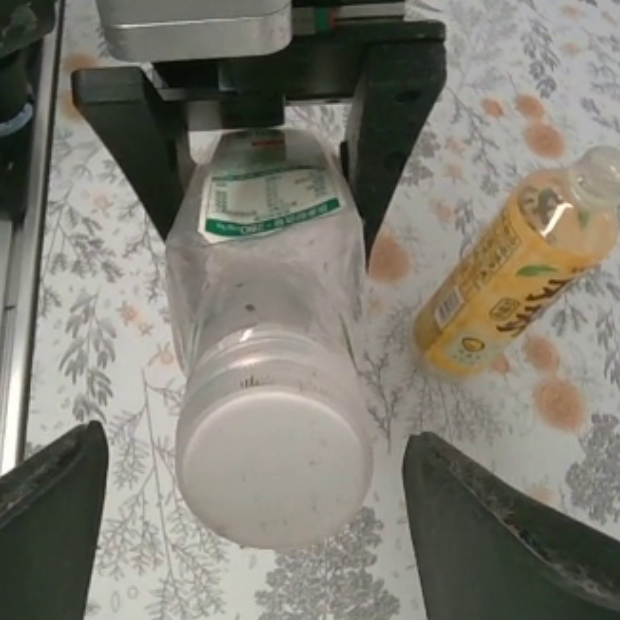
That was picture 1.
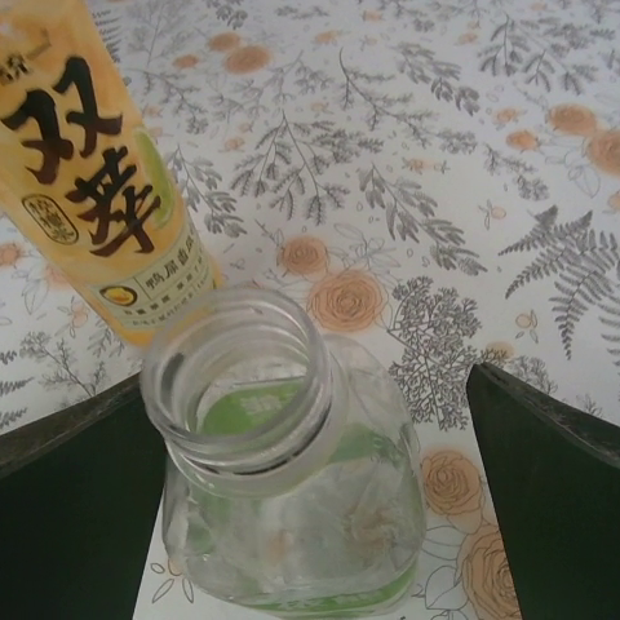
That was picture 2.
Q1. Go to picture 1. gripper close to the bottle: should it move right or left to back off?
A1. left

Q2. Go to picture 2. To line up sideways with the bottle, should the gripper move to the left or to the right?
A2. left

